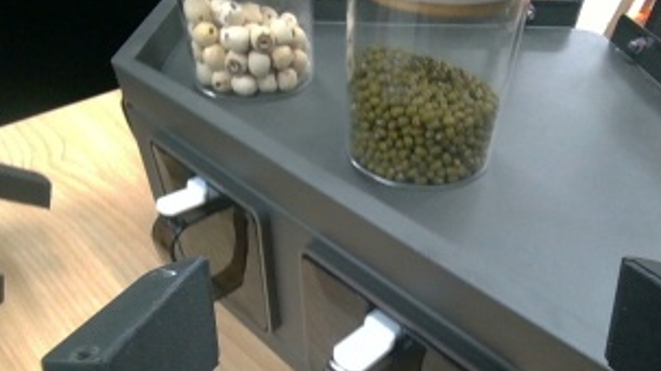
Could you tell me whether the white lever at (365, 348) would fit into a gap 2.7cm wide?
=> Yes.
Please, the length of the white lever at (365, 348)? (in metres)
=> My estimate is 0.022m.
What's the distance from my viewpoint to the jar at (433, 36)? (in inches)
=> The camera is 6.3in from the jar at (433, 36).
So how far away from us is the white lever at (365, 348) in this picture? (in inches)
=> Looks like 6.0in.
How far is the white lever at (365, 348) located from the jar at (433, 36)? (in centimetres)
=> It's about 10.6cm.
